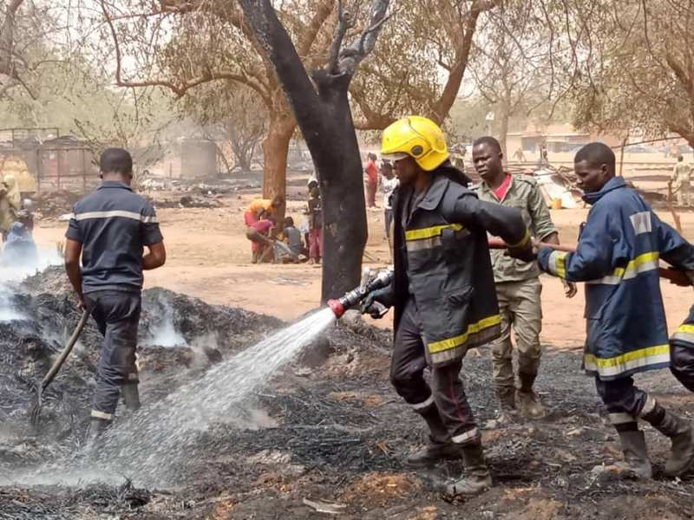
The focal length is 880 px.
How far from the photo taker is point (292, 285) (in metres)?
11.7

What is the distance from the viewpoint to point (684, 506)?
374 cm

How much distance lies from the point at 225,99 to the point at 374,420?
14.6m

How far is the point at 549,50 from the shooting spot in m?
8.95

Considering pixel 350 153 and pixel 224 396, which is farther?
pixel 350 153

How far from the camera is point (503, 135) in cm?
4191

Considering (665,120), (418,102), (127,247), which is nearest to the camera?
(127,247)

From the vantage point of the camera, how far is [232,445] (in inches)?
196

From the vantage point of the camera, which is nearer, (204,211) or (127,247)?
(127,247)

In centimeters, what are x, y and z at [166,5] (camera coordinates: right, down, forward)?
(-264, -372, 1284)

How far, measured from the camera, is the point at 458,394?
4129 mm

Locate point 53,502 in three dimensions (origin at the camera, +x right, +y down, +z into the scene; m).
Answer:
(-1.31, 1.08, 3.91)

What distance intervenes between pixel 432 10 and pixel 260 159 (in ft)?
150

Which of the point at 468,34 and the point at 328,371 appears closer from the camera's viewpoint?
the point at 328,371

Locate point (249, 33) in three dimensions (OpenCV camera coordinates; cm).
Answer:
(-149, -347, 1344)

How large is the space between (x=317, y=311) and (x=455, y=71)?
967cm

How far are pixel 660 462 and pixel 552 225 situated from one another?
1646mm

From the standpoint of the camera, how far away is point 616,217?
4000 millimetres

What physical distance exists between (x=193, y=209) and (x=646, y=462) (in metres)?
25.9

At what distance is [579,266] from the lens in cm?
401

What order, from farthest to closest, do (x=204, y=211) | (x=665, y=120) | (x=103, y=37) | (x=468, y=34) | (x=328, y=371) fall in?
1. (x=204, y=211)
2. (x=665, y=120)
3. (x=468, y=34)
4. (x=103, y=37)
5. (x=328, y=371)

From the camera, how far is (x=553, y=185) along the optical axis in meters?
28.6

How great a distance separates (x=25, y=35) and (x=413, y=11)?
5.83 meters
